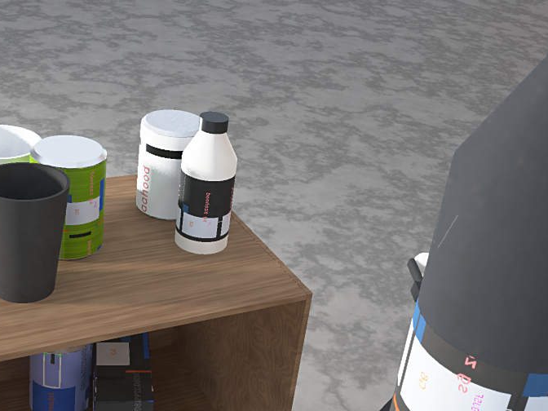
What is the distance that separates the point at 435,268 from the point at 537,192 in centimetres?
6.8

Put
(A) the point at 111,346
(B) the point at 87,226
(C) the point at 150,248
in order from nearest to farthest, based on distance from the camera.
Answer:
(B) the point at 87,226, (C) the point at 150,248, (A) the point at 111,346

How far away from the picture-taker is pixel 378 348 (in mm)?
1749

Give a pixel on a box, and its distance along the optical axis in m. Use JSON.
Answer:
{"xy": [123, 374], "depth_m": 0.982}

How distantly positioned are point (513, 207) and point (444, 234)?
0.147 feet

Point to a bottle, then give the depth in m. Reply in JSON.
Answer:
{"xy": [206, 187], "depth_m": 0.860}

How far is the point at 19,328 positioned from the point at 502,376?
49.3 cm

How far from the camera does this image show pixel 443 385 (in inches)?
15.42

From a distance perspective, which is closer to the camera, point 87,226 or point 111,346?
point 87,226

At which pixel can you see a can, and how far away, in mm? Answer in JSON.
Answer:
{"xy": [61, 379], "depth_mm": 1003}

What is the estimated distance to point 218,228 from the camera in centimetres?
88.8

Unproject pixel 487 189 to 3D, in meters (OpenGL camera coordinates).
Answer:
(0.090, 0.007, -0.351)

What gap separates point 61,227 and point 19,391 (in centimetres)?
40.2

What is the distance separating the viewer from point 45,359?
0.990 metres

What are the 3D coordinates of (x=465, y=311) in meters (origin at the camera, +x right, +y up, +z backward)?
(0.086, -0.048, -0.373)

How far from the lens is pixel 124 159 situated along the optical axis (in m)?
2.419

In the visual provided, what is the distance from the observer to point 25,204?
716 millimetres

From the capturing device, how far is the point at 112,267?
0.850 m

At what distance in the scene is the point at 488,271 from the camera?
359 millimetres

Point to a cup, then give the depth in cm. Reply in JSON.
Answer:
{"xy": [23, 227], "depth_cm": 72.9}
